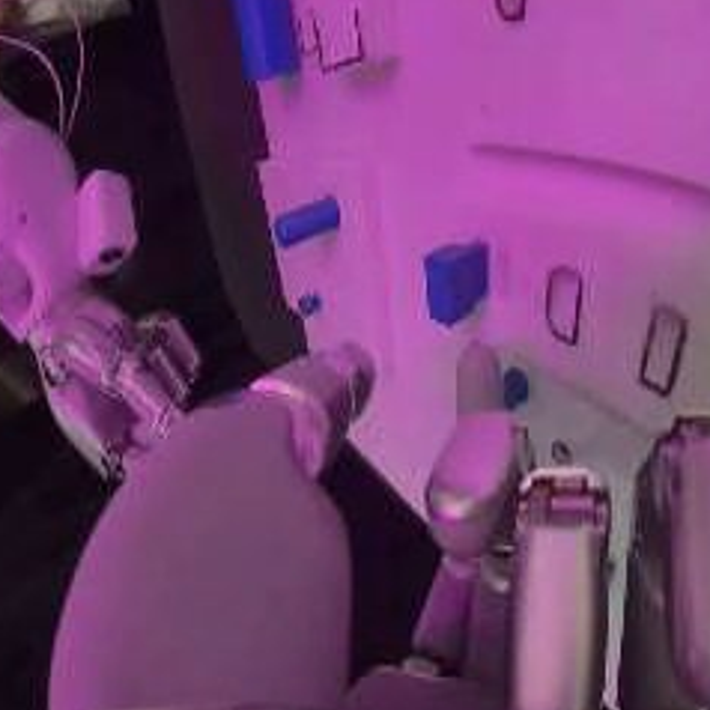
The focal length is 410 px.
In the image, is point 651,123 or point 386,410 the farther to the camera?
point 386,410

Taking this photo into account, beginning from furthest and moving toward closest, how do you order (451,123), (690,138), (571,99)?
1. (451,123)
2. (571,99)
3. (690,138)

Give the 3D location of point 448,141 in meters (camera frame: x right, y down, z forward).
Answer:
(0.037, -0.072, 0.157)

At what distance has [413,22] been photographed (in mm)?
152

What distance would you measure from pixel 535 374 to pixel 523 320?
21 millimetres

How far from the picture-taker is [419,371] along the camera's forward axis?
0.751 feet

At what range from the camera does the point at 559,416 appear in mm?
149

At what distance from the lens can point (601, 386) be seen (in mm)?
122

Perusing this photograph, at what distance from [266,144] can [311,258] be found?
0.330ft

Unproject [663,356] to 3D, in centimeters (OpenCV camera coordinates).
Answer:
(9.4, -0.3, 9.9)

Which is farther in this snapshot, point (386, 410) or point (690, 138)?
point (386, 410)

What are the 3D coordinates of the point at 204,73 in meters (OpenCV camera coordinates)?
(-0.171, -0.260, 0.407)

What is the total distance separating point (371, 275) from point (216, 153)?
320mm

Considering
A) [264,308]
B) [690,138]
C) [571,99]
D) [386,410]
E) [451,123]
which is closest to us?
[690,138]

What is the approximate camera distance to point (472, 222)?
0.16m

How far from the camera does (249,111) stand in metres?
0.33

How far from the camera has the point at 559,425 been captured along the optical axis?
15.0cm

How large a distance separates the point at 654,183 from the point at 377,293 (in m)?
0.15

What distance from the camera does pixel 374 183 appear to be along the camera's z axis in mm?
207

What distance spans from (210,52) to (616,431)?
1.491 ft

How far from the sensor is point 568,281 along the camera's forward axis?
4.89 inches

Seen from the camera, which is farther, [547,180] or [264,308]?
[264,308]

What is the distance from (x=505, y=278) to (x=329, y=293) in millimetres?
147
